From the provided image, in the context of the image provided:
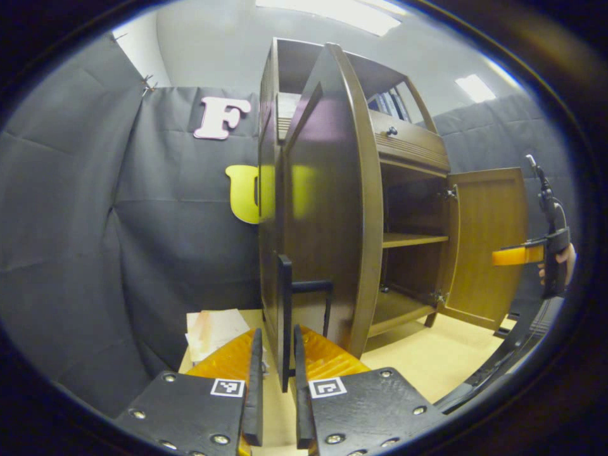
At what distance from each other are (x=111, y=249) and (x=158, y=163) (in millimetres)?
100

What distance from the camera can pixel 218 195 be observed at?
162 millimetres

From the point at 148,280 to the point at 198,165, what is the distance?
127 millimetres

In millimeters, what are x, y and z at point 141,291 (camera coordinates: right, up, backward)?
(-146, -67, -132)

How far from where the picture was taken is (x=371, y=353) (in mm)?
96

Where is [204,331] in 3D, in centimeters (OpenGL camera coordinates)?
(-4.8, -6.0, -8.0)

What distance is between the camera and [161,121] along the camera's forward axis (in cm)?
12.7

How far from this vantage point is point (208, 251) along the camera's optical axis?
0.161 meters

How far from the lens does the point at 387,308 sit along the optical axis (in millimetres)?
120

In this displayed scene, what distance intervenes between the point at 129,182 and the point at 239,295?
0.160 meters

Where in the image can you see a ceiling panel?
(335,12)

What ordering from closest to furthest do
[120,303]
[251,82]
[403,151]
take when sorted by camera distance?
[403,151] < [120,303] < [251,82]

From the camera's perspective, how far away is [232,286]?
6.79 inches

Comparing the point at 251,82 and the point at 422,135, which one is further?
the point at 251,82

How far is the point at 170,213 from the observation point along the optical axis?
14.5 cm

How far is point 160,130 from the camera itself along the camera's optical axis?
12.9cm

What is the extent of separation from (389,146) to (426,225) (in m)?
0.078

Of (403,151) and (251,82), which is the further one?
(251,82)
